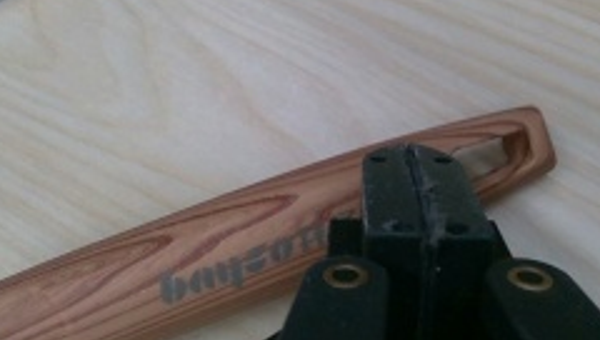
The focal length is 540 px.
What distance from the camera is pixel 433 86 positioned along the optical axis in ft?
0.443

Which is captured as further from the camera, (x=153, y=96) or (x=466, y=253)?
(x=153, y=96)

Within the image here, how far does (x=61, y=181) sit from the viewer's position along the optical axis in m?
0.137

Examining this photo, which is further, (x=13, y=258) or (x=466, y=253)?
(x=13, y=258)

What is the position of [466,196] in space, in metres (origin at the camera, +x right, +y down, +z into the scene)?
(0.026, 0.004, 0.082)

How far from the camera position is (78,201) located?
13.4 centimetres

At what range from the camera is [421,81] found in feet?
0.445

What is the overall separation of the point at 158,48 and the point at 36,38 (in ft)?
0.116

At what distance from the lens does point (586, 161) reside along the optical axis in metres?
0.122

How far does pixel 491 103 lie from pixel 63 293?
0.104 meters

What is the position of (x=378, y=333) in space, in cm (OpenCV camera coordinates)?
(0.9, 1.8, 6.1)

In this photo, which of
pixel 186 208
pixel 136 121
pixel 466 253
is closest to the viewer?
pixel 466 253

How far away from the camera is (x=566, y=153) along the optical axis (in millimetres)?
124

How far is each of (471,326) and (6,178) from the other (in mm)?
117

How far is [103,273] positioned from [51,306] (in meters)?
0.014

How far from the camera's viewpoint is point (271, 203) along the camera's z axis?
95mm

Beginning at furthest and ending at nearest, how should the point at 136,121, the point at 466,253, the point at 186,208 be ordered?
the point at 136,121
the point at 186,208
the point at 466,253

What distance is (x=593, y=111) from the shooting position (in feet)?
0.416

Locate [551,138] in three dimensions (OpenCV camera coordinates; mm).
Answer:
(61, -8, 126)

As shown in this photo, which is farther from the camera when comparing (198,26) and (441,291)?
(198,26)

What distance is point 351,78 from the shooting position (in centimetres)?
13.9

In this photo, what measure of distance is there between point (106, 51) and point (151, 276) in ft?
0.250

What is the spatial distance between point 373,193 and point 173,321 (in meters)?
0.040
